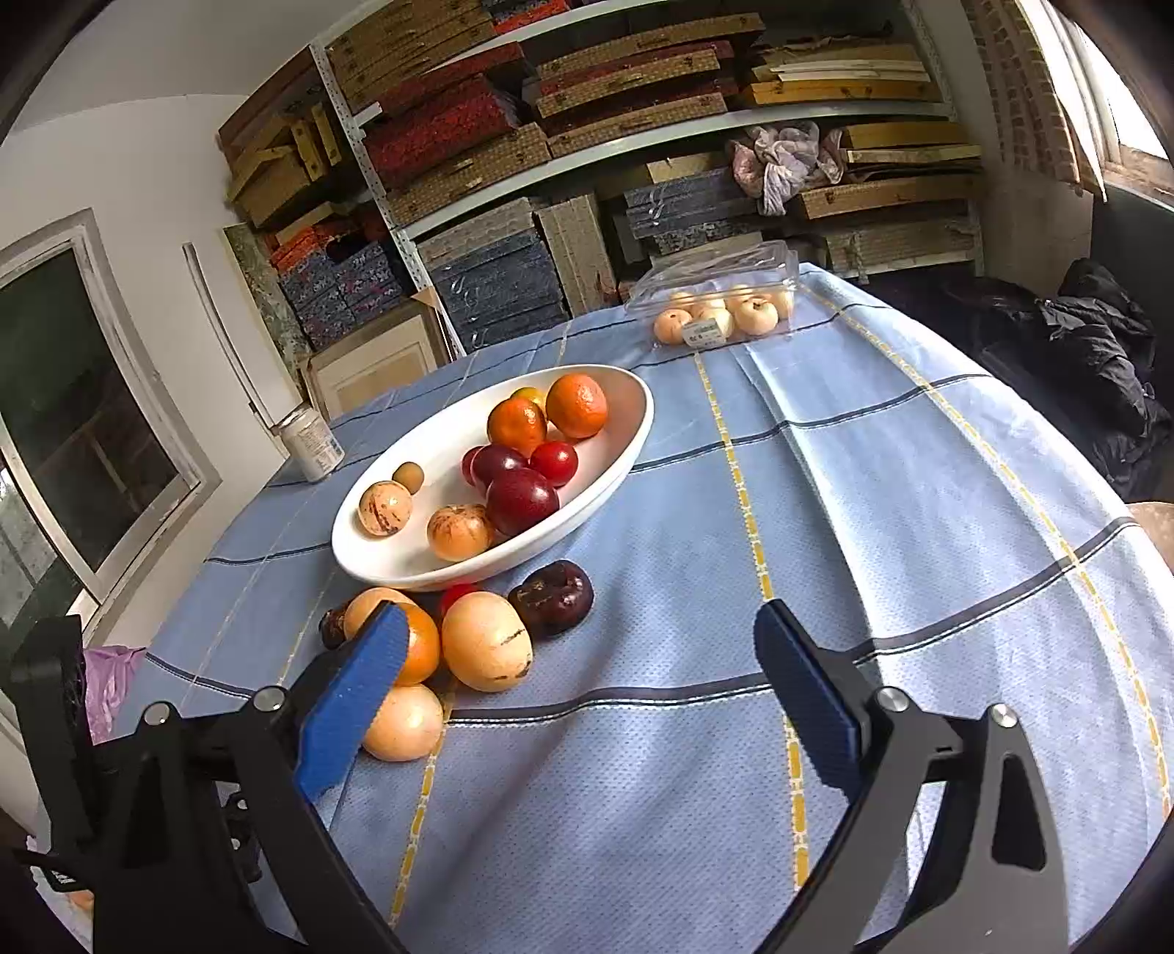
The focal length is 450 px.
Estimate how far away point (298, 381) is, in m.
1.485
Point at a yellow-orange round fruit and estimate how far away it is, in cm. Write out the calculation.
Location: (577, 402)
Endpoints: (554, 383), (600, 428)
Apparent size = sqrt((600 - 554)^2 + (428 - 383)^2) = 64 px
Real size: about 4.7 cm
Depth = focal length * real size / apparent size = 450 * 4.7 / 64 = 33.0 cm
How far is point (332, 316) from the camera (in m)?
1.474
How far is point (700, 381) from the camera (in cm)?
36.4
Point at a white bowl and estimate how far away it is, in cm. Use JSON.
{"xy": [401, 561], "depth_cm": 28.7}
